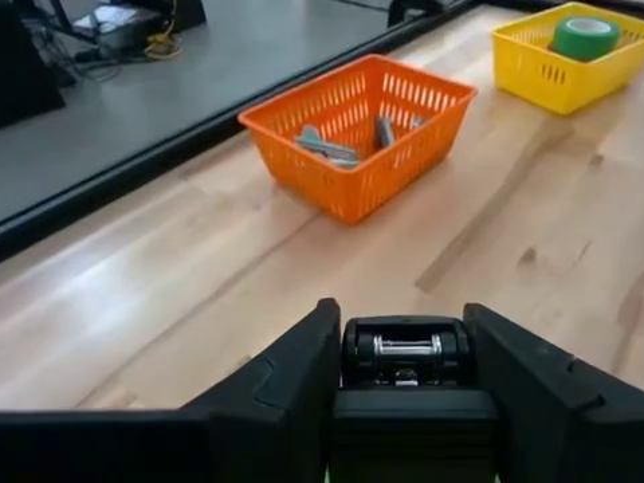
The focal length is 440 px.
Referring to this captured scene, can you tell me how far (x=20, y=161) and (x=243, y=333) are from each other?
2.22 metres

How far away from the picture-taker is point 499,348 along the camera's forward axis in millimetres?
78

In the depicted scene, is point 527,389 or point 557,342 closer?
point 527,389

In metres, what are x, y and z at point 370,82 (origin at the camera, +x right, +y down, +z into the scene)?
(0.045, -0.143, 0.390)

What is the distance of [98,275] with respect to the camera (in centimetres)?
29.6

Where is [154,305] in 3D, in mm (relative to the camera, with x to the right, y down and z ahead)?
(-101, 39, 274)

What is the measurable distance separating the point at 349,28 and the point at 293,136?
2899mm

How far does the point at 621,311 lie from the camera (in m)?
0.24

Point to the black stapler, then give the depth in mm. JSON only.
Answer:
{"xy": [403, 352], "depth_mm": 93}

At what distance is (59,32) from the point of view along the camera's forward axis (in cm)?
280.8

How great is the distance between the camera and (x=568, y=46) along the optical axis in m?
0.43

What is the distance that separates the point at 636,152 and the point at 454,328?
14.38 inches

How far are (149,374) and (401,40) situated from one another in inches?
19.43

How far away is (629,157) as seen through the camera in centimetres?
34.5

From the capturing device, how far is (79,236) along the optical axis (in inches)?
12.82

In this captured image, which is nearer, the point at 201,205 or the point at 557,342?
the point at 557,342

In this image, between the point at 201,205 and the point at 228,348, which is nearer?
the point at 228,348

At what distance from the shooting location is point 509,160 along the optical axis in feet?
1.15
